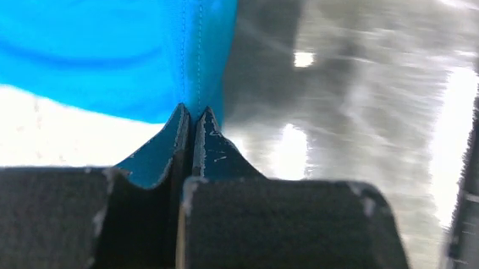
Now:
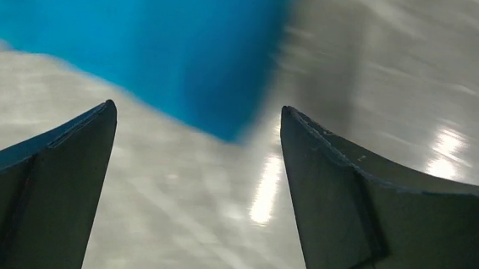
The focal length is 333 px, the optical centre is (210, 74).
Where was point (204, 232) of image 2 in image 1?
hidden
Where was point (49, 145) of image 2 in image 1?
on the gripper
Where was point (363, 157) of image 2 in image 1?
on the gripper
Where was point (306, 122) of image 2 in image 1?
on the gripper
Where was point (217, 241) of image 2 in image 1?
hidden
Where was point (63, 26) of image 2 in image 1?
out of view
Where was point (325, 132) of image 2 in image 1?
on the gripper
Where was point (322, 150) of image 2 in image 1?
on the gripper
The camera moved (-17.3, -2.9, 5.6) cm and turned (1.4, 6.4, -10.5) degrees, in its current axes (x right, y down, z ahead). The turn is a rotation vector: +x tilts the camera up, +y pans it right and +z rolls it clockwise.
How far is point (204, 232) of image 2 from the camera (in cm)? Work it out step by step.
In image 1: hidden, so can't triangulate
Estimated depth ≈ 21.9 cm
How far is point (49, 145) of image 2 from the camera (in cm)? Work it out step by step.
In image 1: it moves with the camera, so can't triangulate
Estimated depth ≈ 9.5 cm
